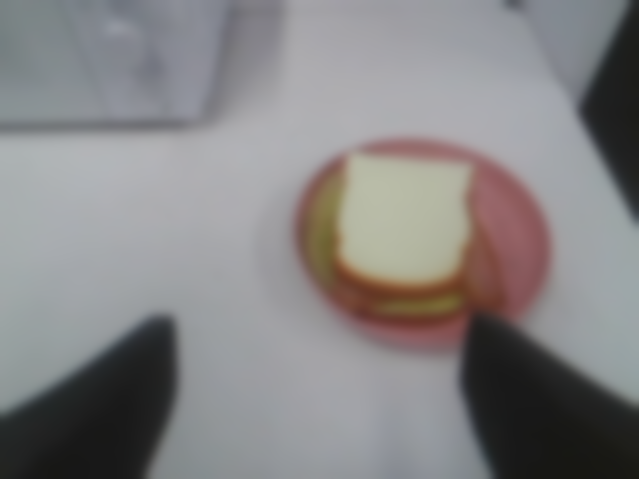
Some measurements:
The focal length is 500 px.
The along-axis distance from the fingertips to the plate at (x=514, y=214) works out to 0.304 m.
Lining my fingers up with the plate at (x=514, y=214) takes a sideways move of 0.175 m to the right.
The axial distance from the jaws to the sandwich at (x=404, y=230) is 0.246 m.
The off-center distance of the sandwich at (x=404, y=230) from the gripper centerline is 0.069 m to the right.
